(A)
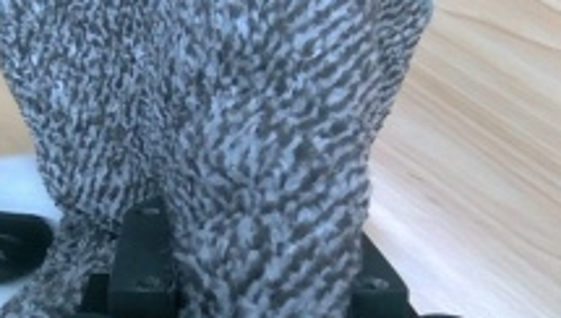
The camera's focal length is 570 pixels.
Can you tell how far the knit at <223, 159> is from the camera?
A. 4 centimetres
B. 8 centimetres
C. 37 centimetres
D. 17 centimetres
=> B
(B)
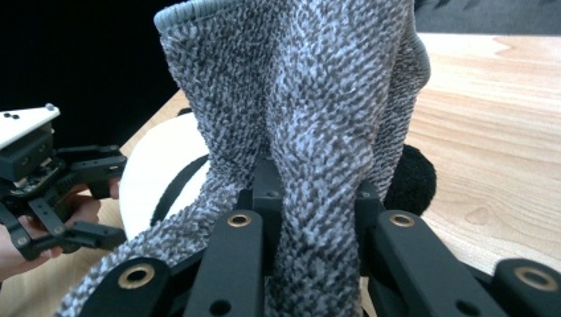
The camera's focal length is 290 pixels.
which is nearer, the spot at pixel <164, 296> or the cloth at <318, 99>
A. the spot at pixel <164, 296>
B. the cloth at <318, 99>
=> A
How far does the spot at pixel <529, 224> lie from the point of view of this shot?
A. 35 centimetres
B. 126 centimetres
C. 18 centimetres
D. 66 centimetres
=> C
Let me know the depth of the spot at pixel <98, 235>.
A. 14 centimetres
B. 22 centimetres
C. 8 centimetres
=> B
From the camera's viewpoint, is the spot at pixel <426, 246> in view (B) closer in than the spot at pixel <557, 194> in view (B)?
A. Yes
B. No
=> A
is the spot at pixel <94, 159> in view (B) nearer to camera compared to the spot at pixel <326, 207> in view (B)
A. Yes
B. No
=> B
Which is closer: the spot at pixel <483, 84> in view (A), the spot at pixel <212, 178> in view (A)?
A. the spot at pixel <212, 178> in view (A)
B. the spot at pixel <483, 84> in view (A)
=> A
